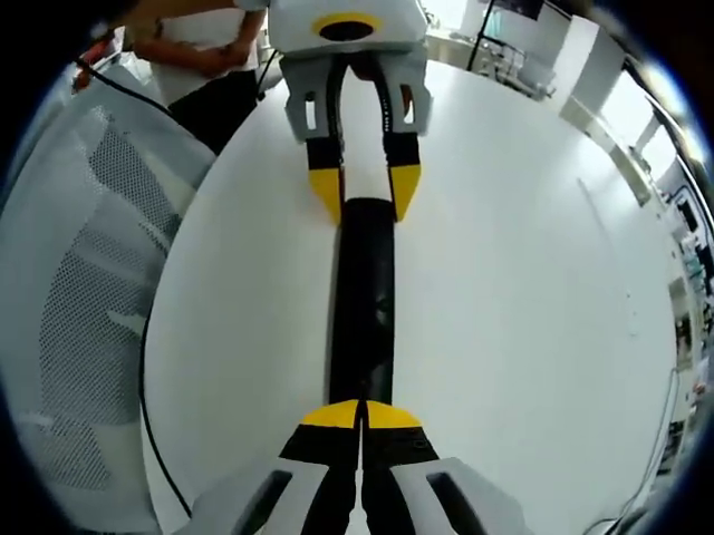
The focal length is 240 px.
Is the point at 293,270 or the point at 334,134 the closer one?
the point at 334,134

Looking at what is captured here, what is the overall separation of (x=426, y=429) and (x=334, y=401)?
0.066 metres

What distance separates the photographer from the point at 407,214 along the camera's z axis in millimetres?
190

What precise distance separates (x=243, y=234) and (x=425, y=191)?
6.57 inches

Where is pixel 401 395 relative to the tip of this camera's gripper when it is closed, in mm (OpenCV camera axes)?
(17, 15, 13)

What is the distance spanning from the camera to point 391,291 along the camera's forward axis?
15.3cm

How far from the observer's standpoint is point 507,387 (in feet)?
0.467

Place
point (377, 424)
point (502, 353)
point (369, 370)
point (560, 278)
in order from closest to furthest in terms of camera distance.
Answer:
1. point (377, 424)
2. point (369, 370)
3. point (502, 353)
4. point (560, 278)

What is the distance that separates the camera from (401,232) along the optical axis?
18.3cm

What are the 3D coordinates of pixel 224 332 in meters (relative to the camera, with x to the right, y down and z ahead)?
(-0.096, 0.033, 0.149)

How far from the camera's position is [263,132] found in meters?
0.234

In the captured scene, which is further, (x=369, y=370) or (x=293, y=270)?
(x=293, y=270)

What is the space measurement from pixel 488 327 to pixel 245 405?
0.183m

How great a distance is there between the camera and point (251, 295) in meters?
0.160

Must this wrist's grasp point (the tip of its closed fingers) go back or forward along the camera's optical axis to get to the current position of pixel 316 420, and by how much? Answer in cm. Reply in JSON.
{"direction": "back", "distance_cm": 4.7}

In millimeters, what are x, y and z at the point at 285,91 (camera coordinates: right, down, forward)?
(-125, -332, 285)

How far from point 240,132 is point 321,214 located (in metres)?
0.202

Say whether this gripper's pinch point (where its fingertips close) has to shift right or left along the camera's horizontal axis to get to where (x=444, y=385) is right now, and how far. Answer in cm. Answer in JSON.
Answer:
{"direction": "right", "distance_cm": 4.7}

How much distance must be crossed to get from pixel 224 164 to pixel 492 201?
296 millimetres

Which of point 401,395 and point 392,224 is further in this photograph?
point 392,224

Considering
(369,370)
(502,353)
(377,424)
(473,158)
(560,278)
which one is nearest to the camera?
(377,424)

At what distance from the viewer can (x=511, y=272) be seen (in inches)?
6.94

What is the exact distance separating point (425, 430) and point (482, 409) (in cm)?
4.6

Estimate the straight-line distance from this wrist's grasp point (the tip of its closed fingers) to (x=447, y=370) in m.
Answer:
0.054

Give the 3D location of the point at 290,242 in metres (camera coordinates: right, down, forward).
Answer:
(-0.053, -0.035, 0.176)

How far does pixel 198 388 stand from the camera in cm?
13.3

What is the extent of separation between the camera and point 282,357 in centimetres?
14.6
